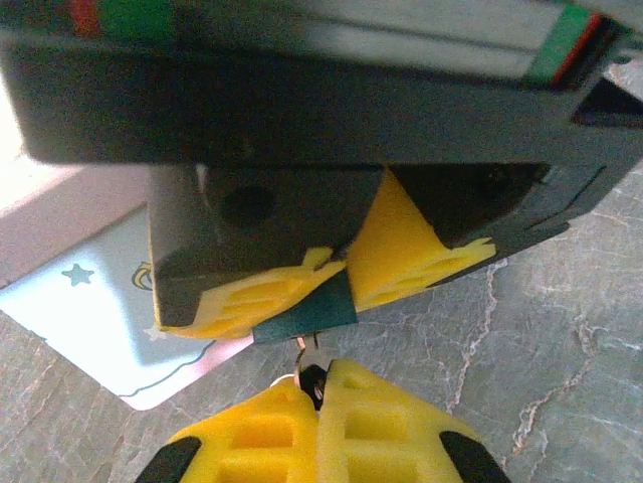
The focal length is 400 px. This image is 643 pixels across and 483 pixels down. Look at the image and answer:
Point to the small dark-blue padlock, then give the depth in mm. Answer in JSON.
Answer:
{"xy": [306, 308], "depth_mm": 91}

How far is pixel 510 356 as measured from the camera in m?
0.146

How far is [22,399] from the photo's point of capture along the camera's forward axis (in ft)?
0.872

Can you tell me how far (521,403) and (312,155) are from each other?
14.0cm

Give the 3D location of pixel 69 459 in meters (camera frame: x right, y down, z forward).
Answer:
(-0.140, 0.123, 0.222)

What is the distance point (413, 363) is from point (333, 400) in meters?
0.099

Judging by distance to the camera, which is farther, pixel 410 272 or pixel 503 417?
pixel 503 417

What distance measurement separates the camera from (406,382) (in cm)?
15.8

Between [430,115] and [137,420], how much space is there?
23.3cm

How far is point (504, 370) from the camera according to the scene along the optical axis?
0.474 ft

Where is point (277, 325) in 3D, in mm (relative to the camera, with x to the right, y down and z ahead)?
(-9, 19, 91)

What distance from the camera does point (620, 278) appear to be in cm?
14.1

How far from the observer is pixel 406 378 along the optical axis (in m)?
0.159

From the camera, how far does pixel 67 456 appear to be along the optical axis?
0.731ft

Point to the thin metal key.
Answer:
(304, 352)

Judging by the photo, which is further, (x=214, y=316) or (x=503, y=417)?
(x=503, y=417)

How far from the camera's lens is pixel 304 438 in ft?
0.206

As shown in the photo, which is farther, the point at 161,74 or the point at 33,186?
the point at 33,186

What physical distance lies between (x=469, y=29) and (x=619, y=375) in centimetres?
14.4
